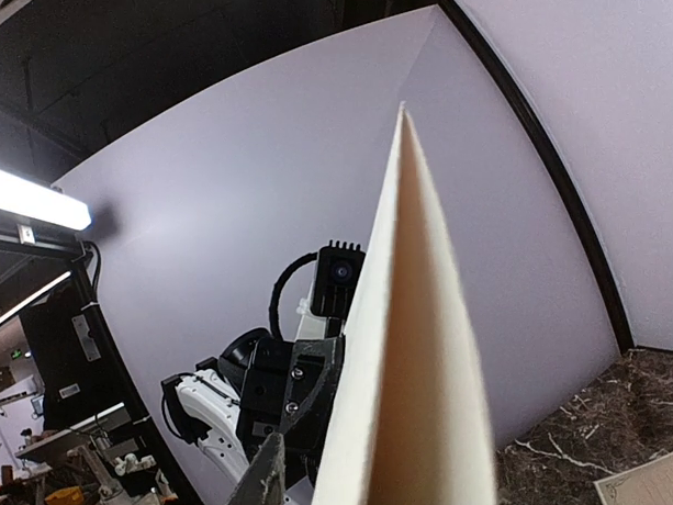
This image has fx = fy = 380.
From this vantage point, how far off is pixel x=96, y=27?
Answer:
206.7 centimetres.
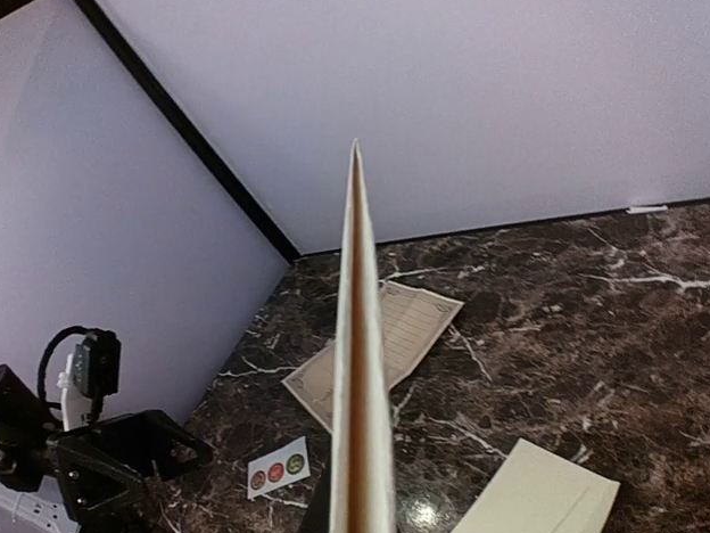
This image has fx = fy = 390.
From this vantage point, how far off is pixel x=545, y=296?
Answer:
47.3 centimetres.
